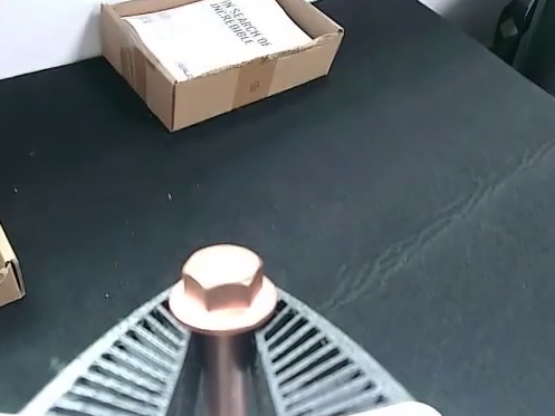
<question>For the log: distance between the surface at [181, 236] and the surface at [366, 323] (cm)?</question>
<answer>17.3 cm</answer>
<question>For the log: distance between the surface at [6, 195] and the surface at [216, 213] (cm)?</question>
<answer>18.3 cm</answer>
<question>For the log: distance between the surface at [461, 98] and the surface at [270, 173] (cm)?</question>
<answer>31.9 cm</answer>
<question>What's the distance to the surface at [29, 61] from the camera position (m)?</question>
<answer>0.547 m</answer>
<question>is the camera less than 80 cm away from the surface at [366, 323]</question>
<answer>yes</answer>
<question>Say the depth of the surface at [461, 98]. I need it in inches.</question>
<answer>26.4 in</answer>
